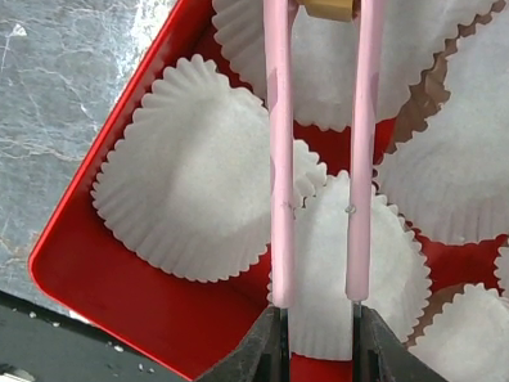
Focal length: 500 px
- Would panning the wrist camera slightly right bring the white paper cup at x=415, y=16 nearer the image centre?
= yes
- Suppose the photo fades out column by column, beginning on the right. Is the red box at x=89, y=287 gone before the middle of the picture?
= no
